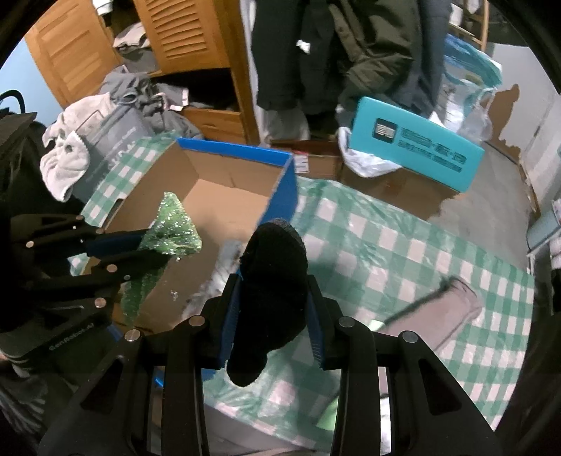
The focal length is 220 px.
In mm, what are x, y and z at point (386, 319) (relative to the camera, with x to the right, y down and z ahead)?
(168, 136, 265)

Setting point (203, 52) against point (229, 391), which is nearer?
point (229, 391)

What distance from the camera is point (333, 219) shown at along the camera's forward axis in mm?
330

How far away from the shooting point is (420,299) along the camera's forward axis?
26.7 cm

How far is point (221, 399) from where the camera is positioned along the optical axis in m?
0.22

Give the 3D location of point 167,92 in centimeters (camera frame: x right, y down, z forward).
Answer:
(-49.8, -64.4, 79.9)

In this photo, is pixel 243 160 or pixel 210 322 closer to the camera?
pixel 210 322

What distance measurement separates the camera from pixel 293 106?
532 millimetres

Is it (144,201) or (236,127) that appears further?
(236,127)

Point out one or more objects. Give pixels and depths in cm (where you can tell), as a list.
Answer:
- black sock (271, 280): 11.0 cm
- green cloth (172, 228): 14.1 cm
- green checked tablecloth (403, 245): 30.3 cm
- wooden wardrobe (175, 38)
- grey sock (455, 312)

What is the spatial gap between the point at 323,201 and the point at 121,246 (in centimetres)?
28.9

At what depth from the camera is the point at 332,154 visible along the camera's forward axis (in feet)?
2.29

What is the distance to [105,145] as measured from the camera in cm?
46.7

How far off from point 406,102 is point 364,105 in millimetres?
114

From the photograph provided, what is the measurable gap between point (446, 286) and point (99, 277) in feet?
1.42

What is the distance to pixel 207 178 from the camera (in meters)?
0.41

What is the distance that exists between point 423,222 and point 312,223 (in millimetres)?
195

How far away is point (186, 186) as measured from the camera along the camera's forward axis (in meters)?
0.40
